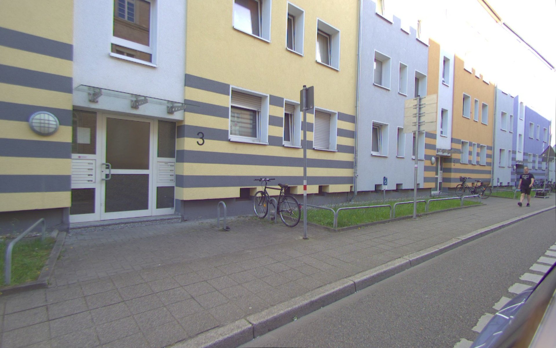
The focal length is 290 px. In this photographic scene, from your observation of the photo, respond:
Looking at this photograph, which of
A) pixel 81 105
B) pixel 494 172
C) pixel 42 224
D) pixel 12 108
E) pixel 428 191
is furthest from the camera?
pixel 494 172

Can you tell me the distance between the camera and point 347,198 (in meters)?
11.0

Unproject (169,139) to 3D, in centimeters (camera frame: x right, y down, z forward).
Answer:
(-247, -70, 677)

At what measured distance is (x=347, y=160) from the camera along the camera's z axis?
10.6 meters

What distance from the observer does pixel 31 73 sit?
15.6 ft

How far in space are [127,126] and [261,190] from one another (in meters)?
3.82

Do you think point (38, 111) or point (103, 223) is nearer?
point (38, 111)

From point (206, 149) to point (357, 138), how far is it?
20.3 feet

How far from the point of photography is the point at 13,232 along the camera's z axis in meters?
4.67

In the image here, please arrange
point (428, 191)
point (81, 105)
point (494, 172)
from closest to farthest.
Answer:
1. point (81, 105)
2. point (428, 191)
3. point (494, 172)

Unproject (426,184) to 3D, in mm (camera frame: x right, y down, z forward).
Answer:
(7682, 641, 14523)

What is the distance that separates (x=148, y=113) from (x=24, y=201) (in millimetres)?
2564

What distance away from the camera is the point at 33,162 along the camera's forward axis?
4.81 metres

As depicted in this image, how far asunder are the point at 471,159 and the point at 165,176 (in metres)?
19.0

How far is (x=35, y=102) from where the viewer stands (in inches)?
188

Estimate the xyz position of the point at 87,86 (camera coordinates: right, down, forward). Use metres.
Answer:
(-3.45, -1.50, 5.32)

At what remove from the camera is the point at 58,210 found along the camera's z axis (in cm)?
514

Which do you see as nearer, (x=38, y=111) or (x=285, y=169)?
(x=38, y=111)

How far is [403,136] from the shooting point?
43.8 feet

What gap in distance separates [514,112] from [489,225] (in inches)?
833

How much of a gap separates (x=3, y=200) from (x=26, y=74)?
1.96 metres

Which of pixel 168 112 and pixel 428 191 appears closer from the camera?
pixel 168 112

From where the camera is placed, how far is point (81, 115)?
559 centimetres
